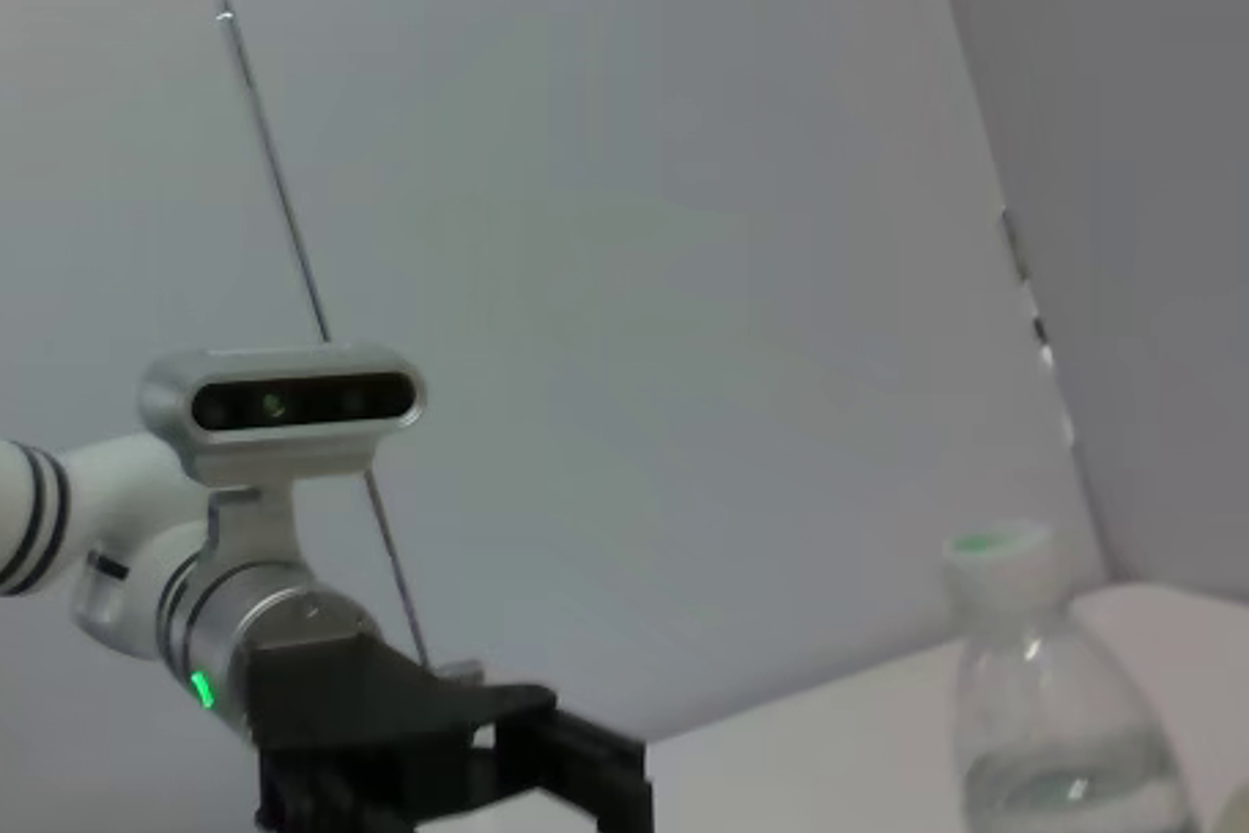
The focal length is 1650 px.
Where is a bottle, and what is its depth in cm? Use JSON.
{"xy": [1075, 798], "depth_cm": 45.6}
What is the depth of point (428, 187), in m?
0.910
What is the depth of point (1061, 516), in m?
0.971
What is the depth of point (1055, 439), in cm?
96.8
